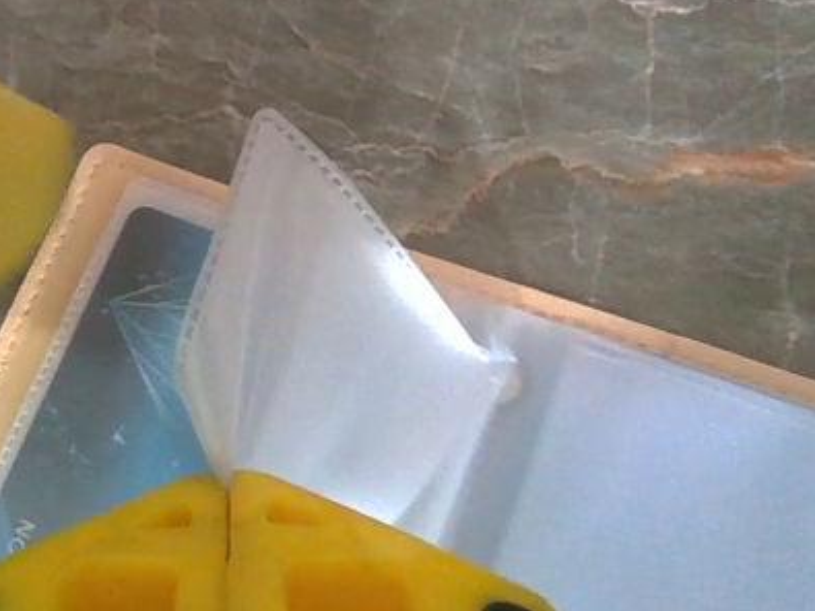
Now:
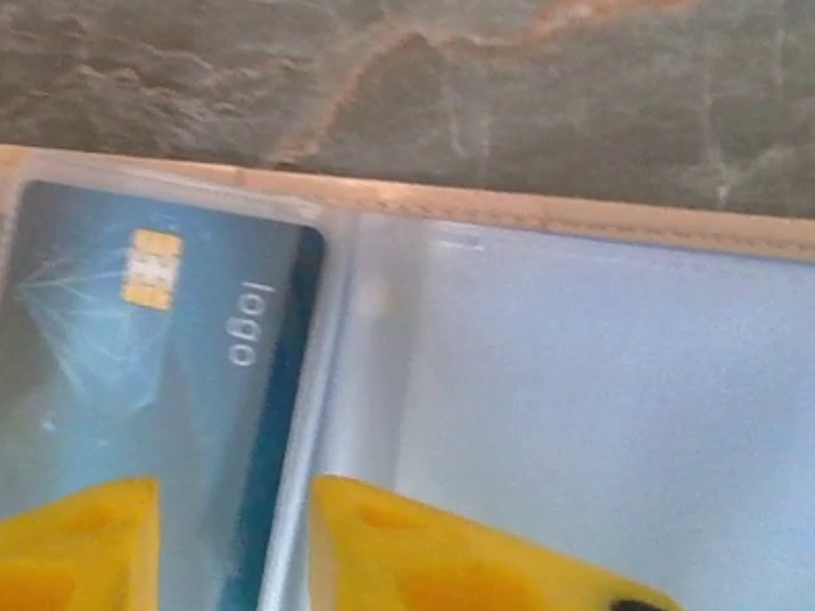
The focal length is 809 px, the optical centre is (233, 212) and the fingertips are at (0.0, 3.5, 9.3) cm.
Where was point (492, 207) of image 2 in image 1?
[619, 330]
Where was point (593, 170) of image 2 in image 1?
[688, 297]
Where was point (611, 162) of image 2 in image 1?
[704, 293]
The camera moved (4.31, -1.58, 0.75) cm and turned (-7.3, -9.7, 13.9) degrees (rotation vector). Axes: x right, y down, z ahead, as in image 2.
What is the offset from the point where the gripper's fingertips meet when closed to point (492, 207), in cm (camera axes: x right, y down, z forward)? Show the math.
Same point in image 1: (619, 330)
Lens distortion: small
With the camera's turn undone = (619, 330) rotated by (7.3, 9.7, -13.9) degrees = (808, 110)
Parallax in x = 808 − 492 = 316 px
Pixels from centre = 808 − 233 = 575 px
Depth = (focal length × move right − pixels from centre × move ahead) / parallax = (809 × 4.31 − 575 × 0.75) / 316 = (3486.79 − 431.25) / 316 = 3055.54 / 316 = 9.7 cm
Right of the camera = (x − centre x) × depth / focal length = (492 − 233) × 9.7 / 809 = 3.1 cm
Down from the camera = (y − centre y) × depth / focal length = (207 − 212) × 9.7 / 809 = -0.1 cm
From the fingertips = (right, down, depth) − fingertips = (3.1, -0.1, 9.7) − (0.0, 3.5, 9.3) = (3.1, -3.6, 0.4) cm
Is that point where the fingertips would close? no
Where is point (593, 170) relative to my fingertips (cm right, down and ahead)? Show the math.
Same point in image 1: (688, 297)
Lens distortion: small
With the camera's turn undone = (688, 297) rotated by (7.3, 9.7, -13.9) degrees = (886, 55)
Parallax in x = 886 − 593 = 293 px
Pixels from centre = 886 − 233 = 653 px
Depth = (focal length × move right − pixels from centre × move ahead) / parallax = (809 × 4.31 − 653 × 0.75) / 293 = (3486.79 − 489.75) / 293 = 2997.04 / 293 = 10.2 cm
Right of the camera = (x − centre x) × depth / focal length = (593 − 233) × 10.2 / 809 = 4.5 cm
Down from the camera = (y − centre y) × depth / focal length = (170 − 212) × 10.2 / 809 = -0.5 cm
From the fingertips = (right, down, depth) − fingertips = (4.5, -0.5, 10.2) − (0.0, 3.5, 9.3) = (4.5, -4.0, 0.9) cm
Is that point where the fingertips would close? no
